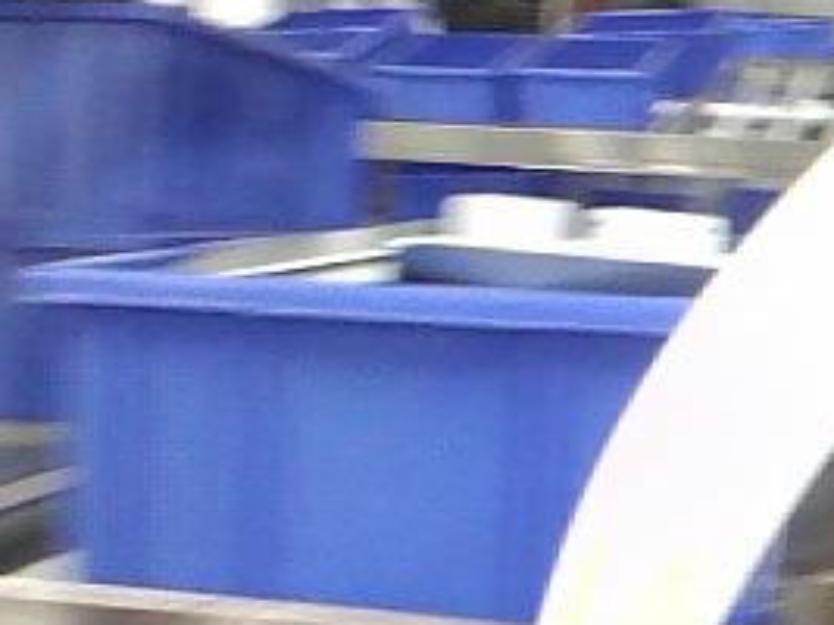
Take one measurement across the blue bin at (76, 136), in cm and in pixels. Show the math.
True span ≈ 16.1 cm
Edges: (74, 240), (79, 0)
Apparent span = √((79 - 74)² + (240 - 0)²) = 240 px
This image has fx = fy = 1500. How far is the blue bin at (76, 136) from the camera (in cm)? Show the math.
Distance from the camera = focal length · true span / apparent span = 1500 · 16.1 / 240 = 100.6 cm
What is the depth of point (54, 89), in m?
1.026
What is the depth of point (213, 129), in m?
1.090
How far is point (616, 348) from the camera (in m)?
0.665
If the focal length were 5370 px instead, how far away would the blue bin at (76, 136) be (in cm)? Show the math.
Distance from the camera = focal length · true span / apparent span = 5370 · 16.1 / 240 = 360.2 cm
